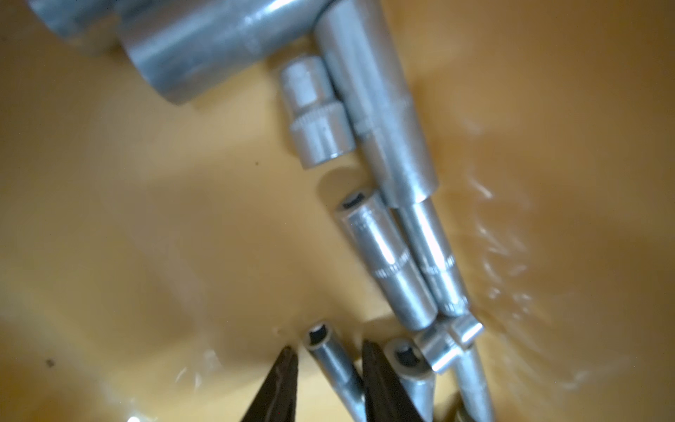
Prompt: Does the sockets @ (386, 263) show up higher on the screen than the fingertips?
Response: yes

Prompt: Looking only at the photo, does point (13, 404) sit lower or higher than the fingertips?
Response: lower

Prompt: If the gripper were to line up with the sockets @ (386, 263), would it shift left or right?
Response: right

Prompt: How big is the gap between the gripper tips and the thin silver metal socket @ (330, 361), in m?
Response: 0.010

